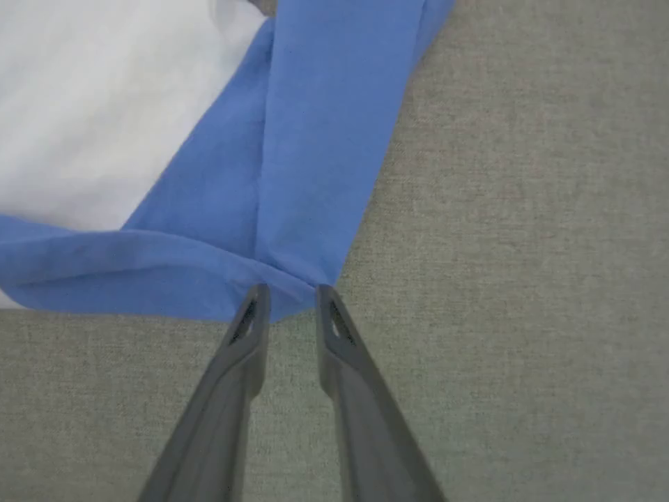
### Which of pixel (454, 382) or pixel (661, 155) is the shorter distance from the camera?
pixel (454, 382)

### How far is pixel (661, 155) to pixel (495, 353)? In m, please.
0.117 metres

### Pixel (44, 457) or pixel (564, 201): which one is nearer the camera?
pixel (44, 457)

